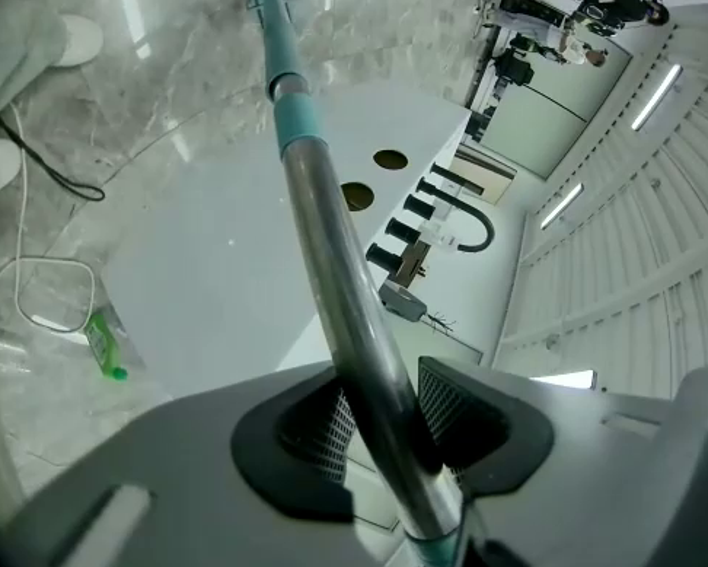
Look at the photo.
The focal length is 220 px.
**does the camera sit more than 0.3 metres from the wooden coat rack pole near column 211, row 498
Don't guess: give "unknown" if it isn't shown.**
unknown

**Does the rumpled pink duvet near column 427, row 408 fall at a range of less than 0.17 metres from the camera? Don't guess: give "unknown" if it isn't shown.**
unknown

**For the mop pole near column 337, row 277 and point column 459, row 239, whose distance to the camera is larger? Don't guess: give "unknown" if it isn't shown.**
Point column 459, row 239

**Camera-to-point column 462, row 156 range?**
4.18 metres

